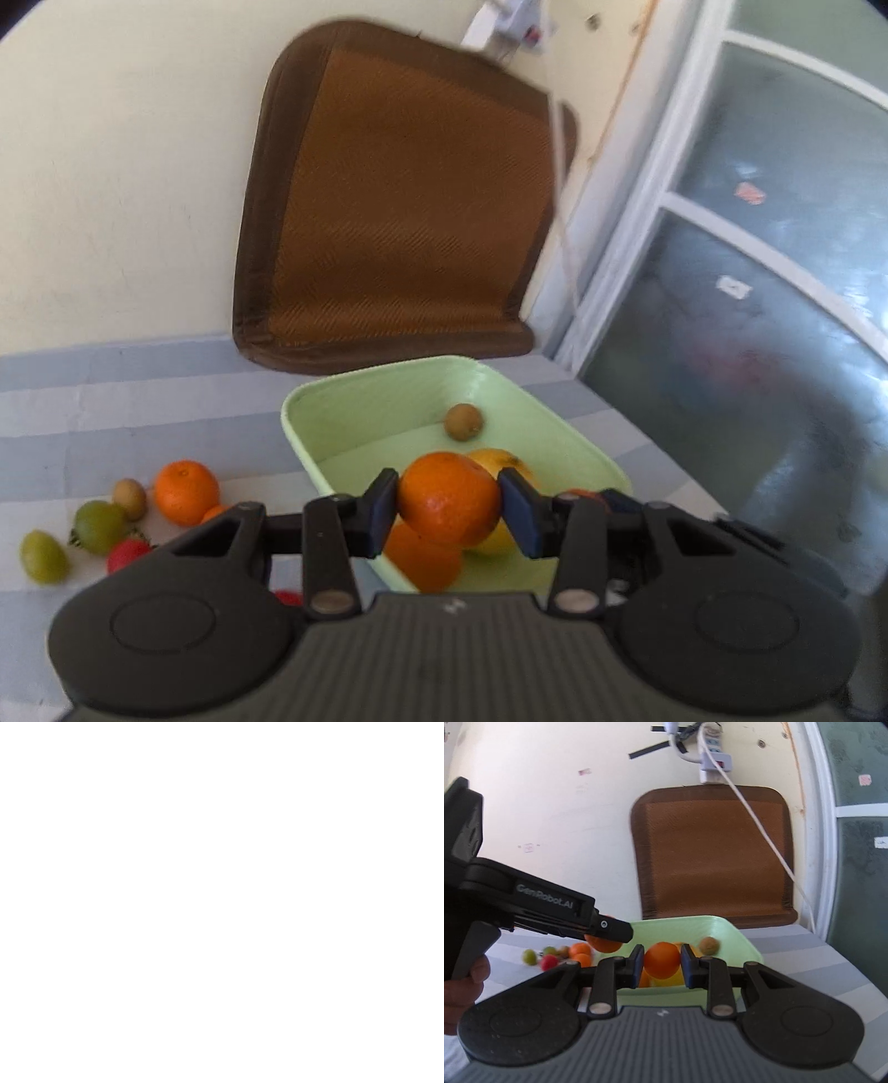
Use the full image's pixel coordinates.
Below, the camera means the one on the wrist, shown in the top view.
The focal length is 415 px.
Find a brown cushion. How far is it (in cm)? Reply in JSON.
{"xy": [400, 212], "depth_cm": 37.9}
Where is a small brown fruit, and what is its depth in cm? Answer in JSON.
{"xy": [464, 422], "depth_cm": 30.5}
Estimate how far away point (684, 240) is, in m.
0.45
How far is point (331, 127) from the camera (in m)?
0.28
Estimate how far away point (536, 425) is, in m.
0.30
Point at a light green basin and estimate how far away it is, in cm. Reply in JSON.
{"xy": [355, 422], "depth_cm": 27.2}
